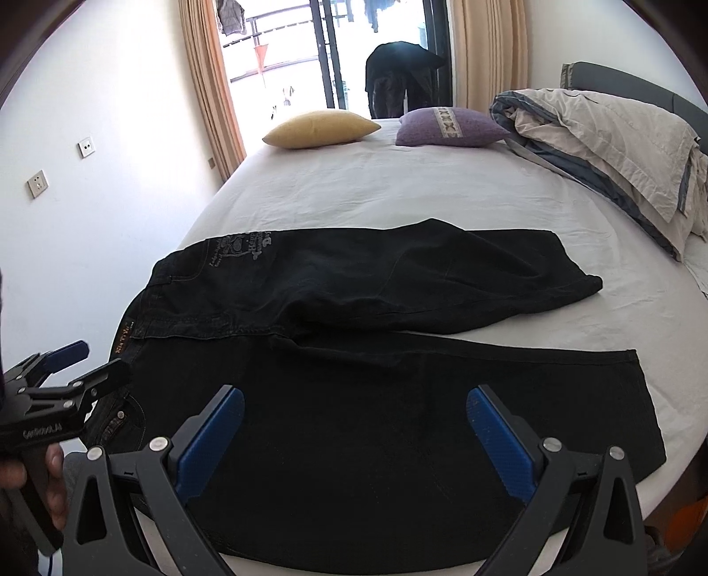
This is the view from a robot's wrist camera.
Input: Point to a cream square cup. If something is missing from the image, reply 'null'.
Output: null
Input: does the surface at (485, 140) exceed 18 in in distance from the camera
(Y/N)
Output: Y
Input: How distant is the surface at (481, 208) from the bed near (398, 195)? If something is missing from the image, reply 'null'.
Output: Around 7.0 in.
